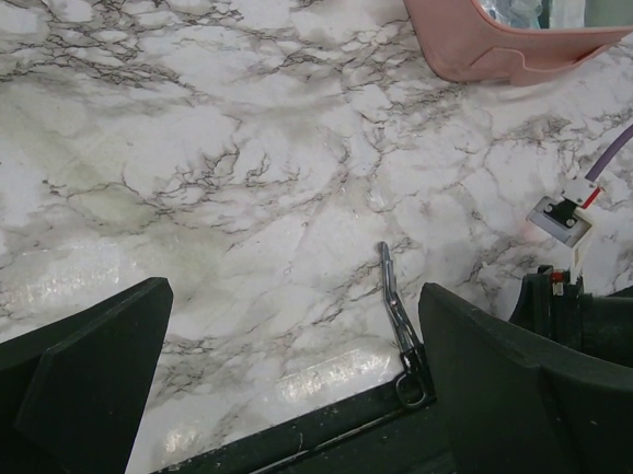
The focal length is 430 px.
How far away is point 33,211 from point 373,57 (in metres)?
0.337

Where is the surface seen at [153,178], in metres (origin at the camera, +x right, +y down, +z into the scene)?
(-0.128, -0.046, 0.335)

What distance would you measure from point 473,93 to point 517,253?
181 millimetres

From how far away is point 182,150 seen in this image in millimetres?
348

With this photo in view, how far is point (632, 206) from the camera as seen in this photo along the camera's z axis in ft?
1.750

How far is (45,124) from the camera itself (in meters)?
0.315

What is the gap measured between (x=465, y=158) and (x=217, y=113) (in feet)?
0.846

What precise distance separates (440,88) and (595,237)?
0.252 metres

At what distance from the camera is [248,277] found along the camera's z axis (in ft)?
1.136

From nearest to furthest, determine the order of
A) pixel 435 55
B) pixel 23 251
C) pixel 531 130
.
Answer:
pixel 23 251
pixel 435 55
pixel 531 130

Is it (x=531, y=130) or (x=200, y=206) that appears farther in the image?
(x=531, y=130)

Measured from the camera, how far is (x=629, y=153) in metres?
0.552

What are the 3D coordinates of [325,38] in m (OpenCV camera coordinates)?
(0.009, -0.194, 0.420)

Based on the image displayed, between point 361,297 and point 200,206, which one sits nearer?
point 200,206

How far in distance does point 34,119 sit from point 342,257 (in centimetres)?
26.4

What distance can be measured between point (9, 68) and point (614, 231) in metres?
0.630

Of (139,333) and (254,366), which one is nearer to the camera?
(139,333)

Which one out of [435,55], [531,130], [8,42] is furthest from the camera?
[531,130]

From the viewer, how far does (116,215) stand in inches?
12.60

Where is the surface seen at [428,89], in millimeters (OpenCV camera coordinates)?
(118, -156, 454)

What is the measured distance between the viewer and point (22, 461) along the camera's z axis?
7.2cm

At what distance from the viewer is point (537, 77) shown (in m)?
0.450

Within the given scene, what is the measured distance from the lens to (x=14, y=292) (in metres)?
0.287
